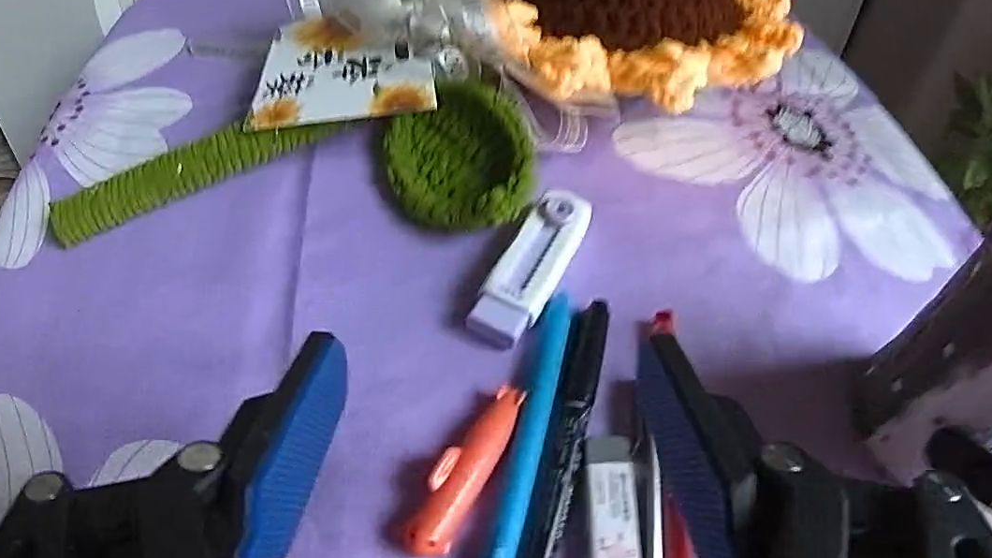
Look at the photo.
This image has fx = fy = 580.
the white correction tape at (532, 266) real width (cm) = 2.5
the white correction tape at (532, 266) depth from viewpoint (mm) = 225
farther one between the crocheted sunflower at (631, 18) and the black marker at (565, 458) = crocheted sunflower
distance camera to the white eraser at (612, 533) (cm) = 15.4
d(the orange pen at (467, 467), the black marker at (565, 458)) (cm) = 3.3
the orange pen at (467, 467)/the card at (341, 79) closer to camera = orange pen
